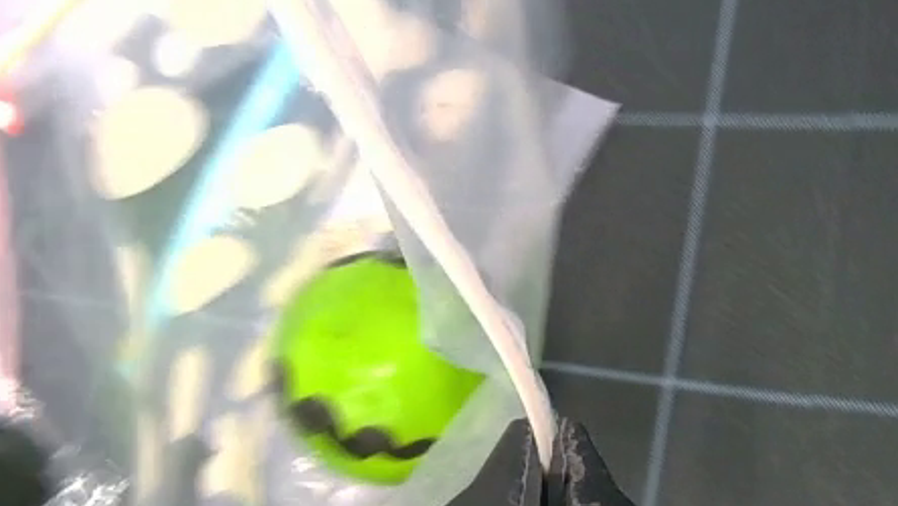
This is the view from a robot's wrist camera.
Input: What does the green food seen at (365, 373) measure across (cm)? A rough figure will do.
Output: 5cm.
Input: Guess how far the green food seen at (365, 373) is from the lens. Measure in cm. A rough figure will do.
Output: 25cm.
